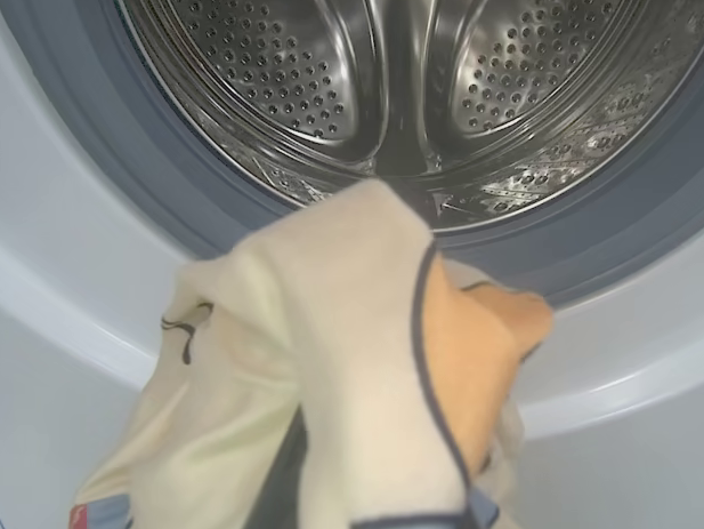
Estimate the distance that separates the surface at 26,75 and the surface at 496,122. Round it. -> 46 centimetres.
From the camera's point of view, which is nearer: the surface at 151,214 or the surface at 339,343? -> The surface at 339,343.
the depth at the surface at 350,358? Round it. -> 8 centimetres.
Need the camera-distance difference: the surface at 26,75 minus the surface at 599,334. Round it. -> -7 centimetres.
